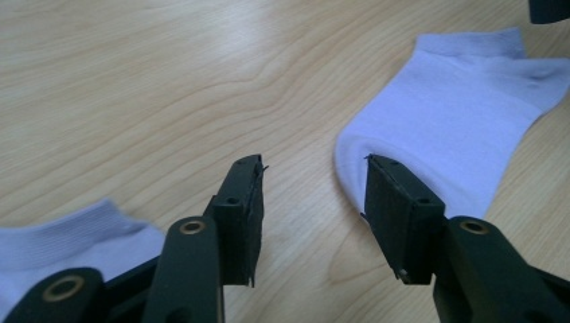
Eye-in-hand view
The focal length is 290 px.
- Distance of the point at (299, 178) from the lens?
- around 15.2 centimeters
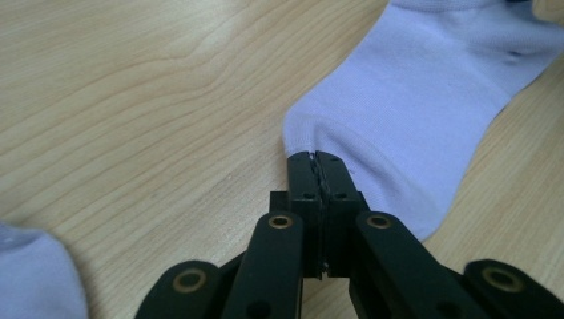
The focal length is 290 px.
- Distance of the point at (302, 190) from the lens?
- around 8.1 centimeters
